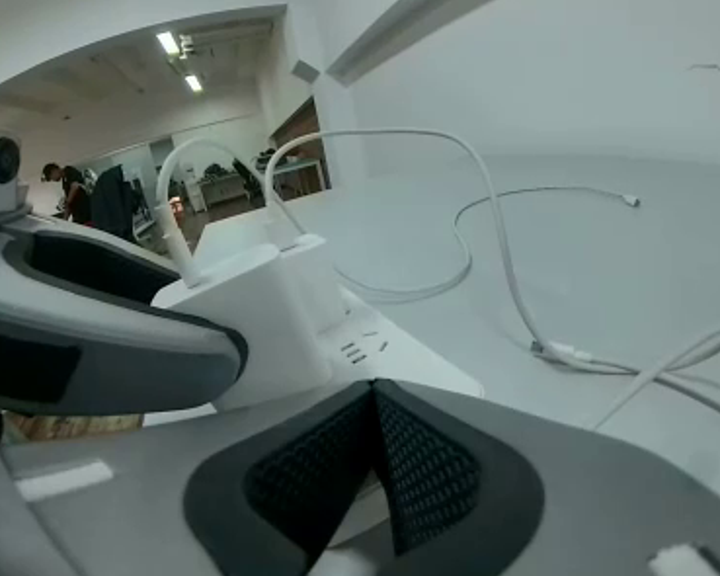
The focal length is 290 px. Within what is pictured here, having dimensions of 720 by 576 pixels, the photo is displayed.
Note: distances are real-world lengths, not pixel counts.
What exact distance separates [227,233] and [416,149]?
52.12 inches

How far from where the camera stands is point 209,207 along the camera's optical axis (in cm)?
563.1

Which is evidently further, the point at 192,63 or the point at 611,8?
the point at 192,63

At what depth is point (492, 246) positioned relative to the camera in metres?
0.303

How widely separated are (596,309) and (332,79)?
8.624ft

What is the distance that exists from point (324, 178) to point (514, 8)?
3.331m

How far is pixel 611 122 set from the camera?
0.574 metres

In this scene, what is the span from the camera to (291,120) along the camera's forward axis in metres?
4.058

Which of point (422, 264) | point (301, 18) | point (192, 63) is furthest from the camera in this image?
point (192, 63)

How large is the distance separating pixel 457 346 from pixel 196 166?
6.503 meters

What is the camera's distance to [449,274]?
0.276m

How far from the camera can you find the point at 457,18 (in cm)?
87.2

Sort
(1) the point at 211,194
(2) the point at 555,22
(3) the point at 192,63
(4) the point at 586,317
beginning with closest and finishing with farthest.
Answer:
(4) the point at 586,317 < (2) the point at 555,22 < (3) the point at 192,63 < (1) the point at 211,194

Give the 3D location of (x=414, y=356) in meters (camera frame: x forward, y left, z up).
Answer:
(0.149, -0.027, -0.035)

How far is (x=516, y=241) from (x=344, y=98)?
96.81 inches

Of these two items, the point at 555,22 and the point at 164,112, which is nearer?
the point at 555,22

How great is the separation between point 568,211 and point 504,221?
94 mm

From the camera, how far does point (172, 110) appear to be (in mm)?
4557

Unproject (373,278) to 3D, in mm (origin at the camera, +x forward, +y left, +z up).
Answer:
(306, -14, 10)

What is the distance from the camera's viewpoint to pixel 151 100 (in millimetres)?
4321

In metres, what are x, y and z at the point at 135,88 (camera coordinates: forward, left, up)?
(4.100, 4.419, 3.591)

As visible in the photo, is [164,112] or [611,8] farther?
[164,112]

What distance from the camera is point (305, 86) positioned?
2880 millimetres
